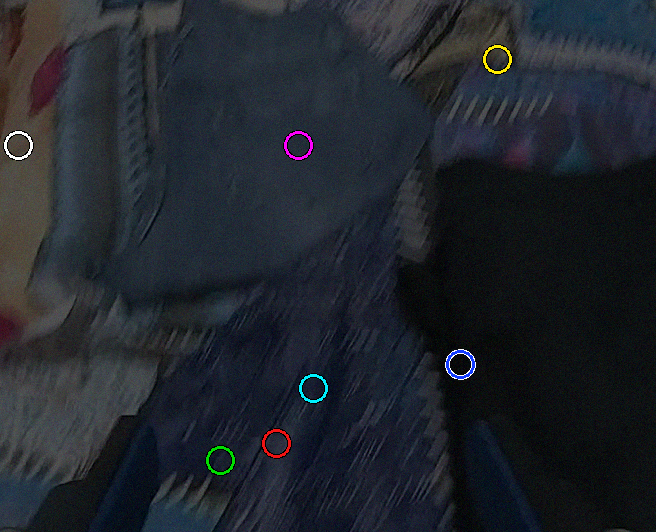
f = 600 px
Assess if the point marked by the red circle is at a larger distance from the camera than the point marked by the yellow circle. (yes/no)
No
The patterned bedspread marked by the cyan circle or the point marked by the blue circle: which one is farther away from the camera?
The patterned bedspread marked by the cyan circle
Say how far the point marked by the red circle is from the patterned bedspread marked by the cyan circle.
0.030 m
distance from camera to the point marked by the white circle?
0.480 m
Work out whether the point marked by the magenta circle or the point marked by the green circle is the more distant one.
The point marked by the magenta circle
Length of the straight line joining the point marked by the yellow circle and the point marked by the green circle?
0.306 m
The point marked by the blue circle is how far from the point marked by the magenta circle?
0.273 m
